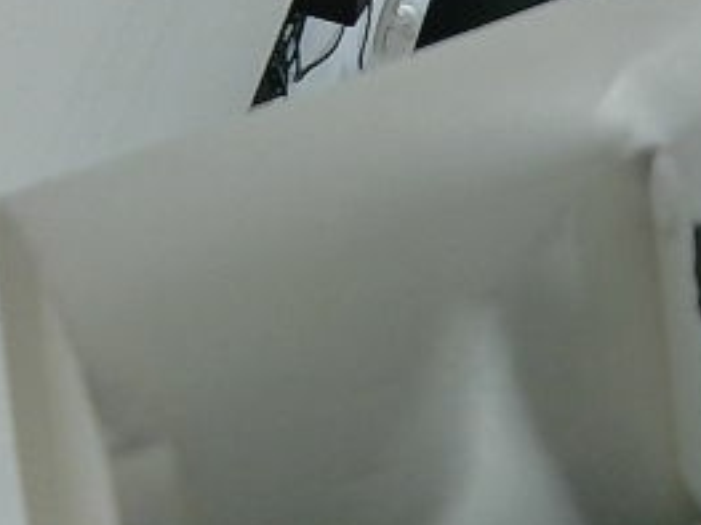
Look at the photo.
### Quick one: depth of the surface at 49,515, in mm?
171 mm

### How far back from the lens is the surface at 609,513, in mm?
120 mm

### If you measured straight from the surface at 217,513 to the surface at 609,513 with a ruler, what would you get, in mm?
51 mm

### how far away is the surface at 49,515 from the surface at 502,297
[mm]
69 mm

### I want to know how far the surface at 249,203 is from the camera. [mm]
134 mm

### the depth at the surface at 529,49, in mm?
139 mm

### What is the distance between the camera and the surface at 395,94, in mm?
139 mm

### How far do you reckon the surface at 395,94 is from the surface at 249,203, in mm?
21 mm

